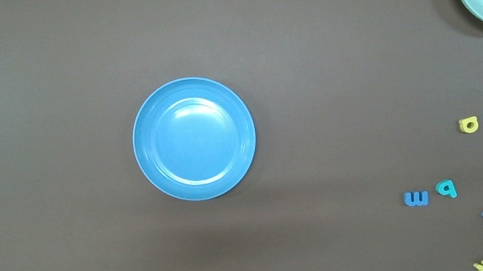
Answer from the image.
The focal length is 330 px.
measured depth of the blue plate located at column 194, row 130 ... 54 centimeters.
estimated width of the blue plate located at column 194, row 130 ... 20 centimeters.
